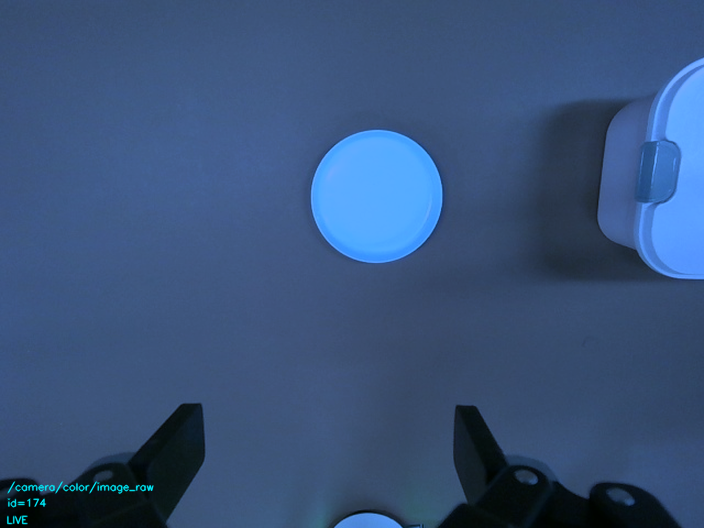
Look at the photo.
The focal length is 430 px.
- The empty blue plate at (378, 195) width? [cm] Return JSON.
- {"value_cm": 18.7}
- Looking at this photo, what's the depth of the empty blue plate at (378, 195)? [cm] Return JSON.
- {"value_cm": 61.4}
